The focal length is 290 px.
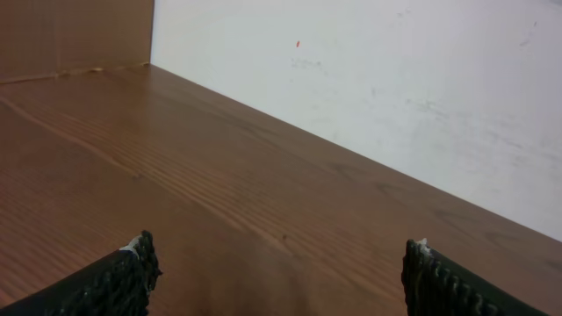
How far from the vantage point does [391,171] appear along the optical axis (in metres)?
0.59

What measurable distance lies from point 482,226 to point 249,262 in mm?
450

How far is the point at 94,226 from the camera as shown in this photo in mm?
281

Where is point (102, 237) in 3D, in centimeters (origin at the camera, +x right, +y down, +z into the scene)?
(-17.5, 7.7, 27.4)

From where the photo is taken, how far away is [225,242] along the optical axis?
1.024 ft

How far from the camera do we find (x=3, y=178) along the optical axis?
0.30 meters

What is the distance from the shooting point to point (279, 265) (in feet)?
1.01

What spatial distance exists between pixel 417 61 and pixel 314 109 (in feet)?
0.71

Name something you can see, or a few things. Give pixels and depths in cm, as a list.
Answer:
- white wall [395, 71]: 53.7 cm

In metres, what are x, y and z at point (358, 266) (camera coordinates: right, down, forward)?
(0.091, 0.130, 0.342)

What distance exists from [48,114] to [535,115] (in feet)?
2.57

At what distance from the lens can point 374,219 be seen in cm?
43.2

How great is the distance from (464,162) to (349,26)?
0.35 meters

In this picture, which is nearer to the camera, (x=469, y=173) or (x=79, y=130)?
(x=79, y=130)

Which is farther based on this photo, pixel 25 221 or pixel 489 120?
pixel 489 120

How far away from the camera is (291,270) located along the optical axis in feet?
1.01

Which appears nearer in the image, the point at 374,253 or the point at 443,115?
the point at 374,253

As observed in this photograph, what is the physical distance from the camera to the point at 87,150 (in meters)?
0.37
